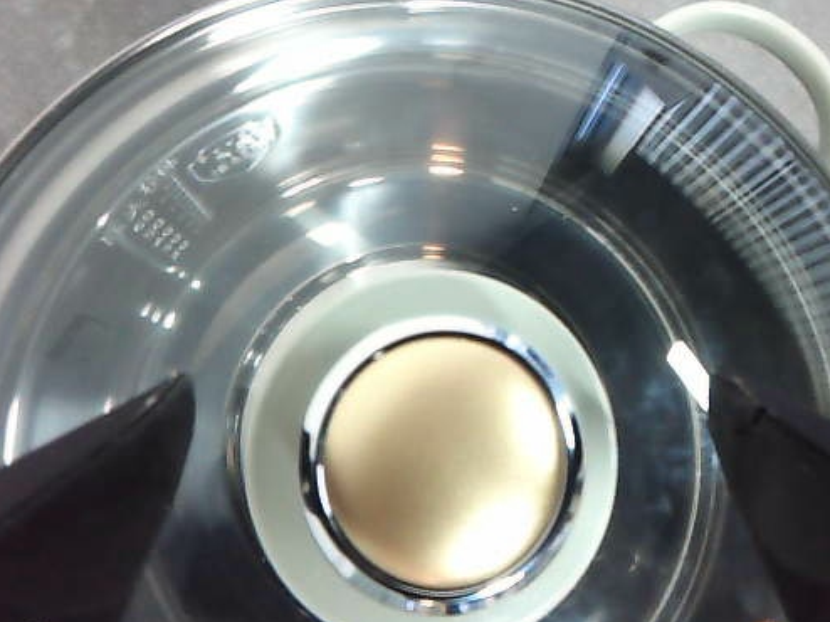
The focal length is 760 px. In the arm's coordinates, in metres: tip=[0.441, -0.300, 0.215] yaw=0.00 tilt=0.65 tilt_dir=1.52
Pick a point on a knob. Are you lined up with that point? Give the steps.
Knob: pixel (441, 461)
Spot straight below the gripper: (457, 427)
Gap right in the image ≈ -0.002 m
Gap up in the image ≈ -0.006 m
Image right, in the arm's axes = (cos(yaw), sin(yaw)) = (cos(0.00), sin(0.00)) = (1.000, 0.000)
Image up, in the arm's axes = (-sin(yaw), cos(yaw)) = (0.000, 1.000)
Move = gap right × image right + gap up × image up = -0.002 × (1.000, 0.000) + (-0.006) × (0.000, 1.000) = (-0.002, -0.006) m
Goal = tip + move = (0.441, -0.300) + (-0.002, -0.006) = (0.439, -0.306) m
Distance to move = √((-0.002)² + (-0.006)²) = 0.006 m
Lined up (within 0.02 m)? 0.006 < 0.02, so yes
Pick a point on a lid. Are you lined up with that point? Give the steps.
Lid: pixel (409, 173)
Spot straight below the gripper: (457, 427)
Gap right in the image ≈ -0.010 m
Gap up in the image ≈ 0.074 m
Image right, in the arm's axes = (cos(yaw), sin(yaw)) = (cos(0.00), sin(0.00)) = (1.000, 0.000)
Image up, in the arm's axes = (-sin(yaw), cos(yaw)) = (0.000, 1.000)
Move = gap right × image right + gap up × image up = -0.010 × (1.000, 0.000) + 0.074 × (0.000, 1.000) = (-0.010, 0.074) m
Goal = tip + move = (0.441, -0.300) + (-0.010, 0.074) = (0.431, -0.226) m
Distance to move = √((-0.010)² + 0.074²) = 0.075 m
Lined up (within 0.02 m)? 0.075 ≥ 0.02, so no
